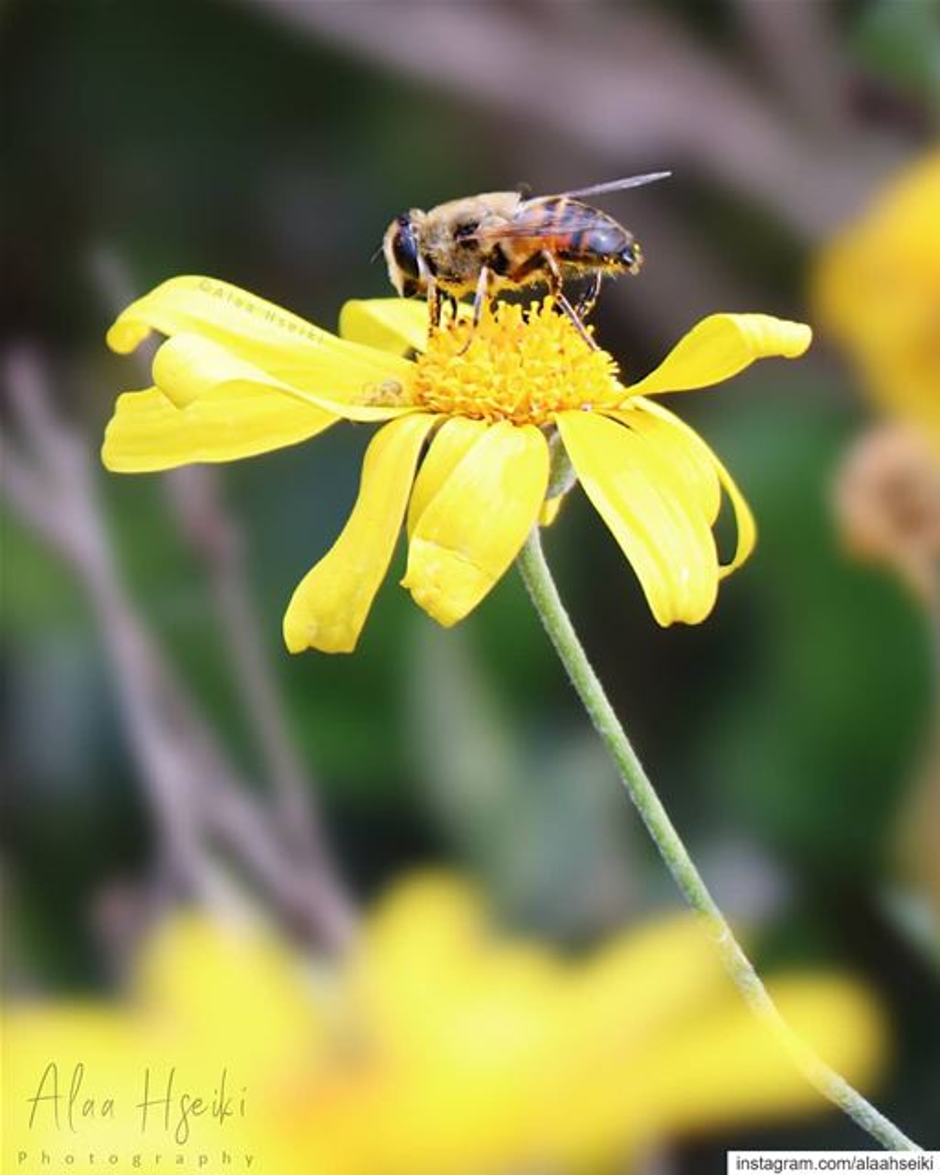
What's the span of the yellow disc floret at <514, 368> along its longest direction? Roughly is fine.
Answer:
1 centimetre
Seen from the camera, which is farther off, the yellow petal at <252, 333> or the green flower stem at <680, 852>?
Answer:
the yellow petal
